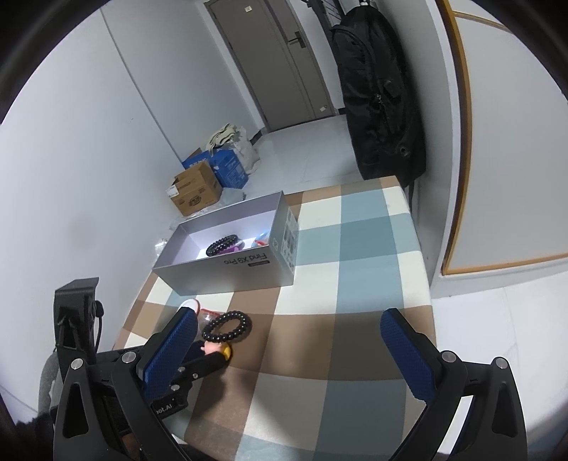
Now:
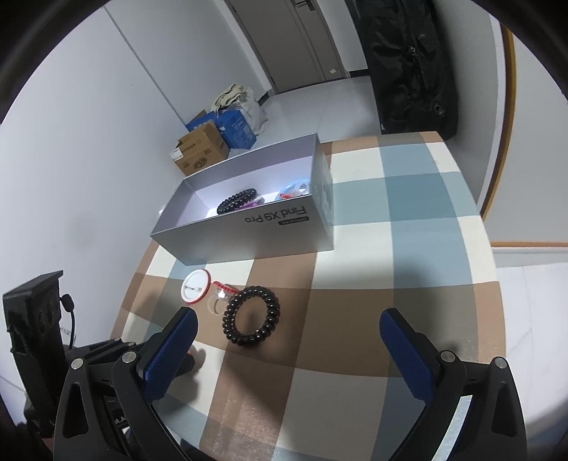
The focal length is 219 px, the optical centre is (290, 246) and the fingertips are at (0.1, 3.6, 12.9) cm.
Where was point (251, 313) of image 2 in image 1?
[229, 331]
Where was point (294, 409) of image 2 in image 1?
[257, 404]
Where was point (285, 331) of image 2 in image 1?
[254, 345]
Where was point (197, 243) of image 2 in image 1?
[190, 278]
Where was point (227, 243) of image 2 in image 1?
[212, 279]
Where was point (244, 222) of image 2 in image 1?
[223, 264]
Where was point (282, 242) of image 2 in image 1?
[254, 279]
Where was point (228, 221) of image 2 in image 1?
[212, 263]
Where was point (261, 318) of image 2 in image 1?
[236, 335]
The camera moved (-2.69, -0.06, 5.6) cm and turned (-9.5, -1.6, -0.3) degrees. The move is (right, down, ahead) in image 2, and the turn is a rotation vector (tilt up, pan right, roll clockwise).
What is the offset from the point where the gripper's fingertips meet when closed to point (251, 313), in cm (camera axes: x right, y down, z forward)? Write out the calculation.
Match in image 1: (229, 331)
Lens distortion: too large to triangulate
Depth by eye ≈ 17.7 cm
Right of the camera ≈ -3.3 cm
Down from the camera ≈ 5.7 cm
Offset = (right, down, depth) - fingertips = (-3.3, 5.7, 17.7) - (0.1, 3.6, 12.9) = (-3.4, 2.1, 4.8) cm
Would closing now pinch that exact spot? no
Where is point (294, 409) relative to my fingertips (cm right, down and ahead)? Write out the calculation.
Match in image 1: (257, 404)
Lens distortion: noticeable, but triangulation still works here
Corrected for the turn = (257, 404) rotated by (9.5, 1.6, 0.3) degrees = (265, 354)
Parallax in y = 354 - 409 = -55 px
Pixels from centre = 354 - 246 = 108 px
Depth = (focal length * move down - pixels from centre * move ahead) / parallax = (219 * (-0.06) - 108 * 5.6) / (-55) = (-13.14 - 604.8) / (-55) = -617.94 / (-55) = 11.2 cm
Right of the camera ≈ 0.3 cm
Down from the camera ≈ 10.5 cm
Offset = (right, down, depth) - fingertips = (0.3, 10.5, 11.2) - (0.1, 3.6, 12.9) = (0.2, 6.9, -1.7) cm
Would closing now pinch that exact spot? no
